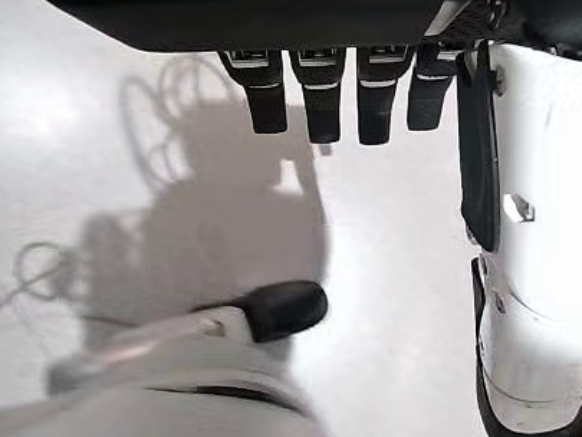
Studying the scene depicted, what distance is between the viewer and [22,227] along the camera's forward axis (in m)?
0.492

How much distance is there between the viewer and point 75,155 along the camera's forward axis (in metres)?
0.491

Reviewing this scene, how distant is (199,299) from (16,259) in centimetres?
17.8

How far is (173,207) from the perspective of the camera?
494mm

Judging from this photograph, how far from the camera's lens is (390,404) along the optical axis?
1.641 feet

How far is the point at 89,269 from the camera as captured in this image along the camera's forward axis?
0.494 meters

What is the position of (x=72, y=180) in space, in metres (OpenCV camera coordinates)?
(-0.216, -0.040, 0.492)

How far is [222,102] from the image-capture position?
493 mm

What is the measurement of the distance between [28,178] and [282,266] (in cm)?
26.6

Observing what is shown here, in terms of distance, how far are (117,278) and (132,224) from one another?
2.14 inches

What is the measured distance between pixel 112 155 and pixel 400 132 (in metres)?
0.302

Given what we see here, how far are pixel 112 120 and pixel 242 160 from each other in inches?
5.34

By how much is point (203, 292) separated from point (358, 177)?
200 millimetres

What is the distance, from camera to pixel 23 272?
1.617ft

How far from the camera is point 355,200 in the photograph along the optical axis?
1.634ft

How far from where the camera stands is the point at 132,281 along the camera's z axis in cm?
49.5

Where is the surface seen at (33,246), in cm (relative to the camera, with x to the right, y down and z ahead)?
(-24.9, 2.5, 49.2)

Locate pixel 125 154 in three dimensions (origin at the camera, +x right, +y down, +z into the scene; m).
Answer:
(-0.167, -0.067, 0.492)
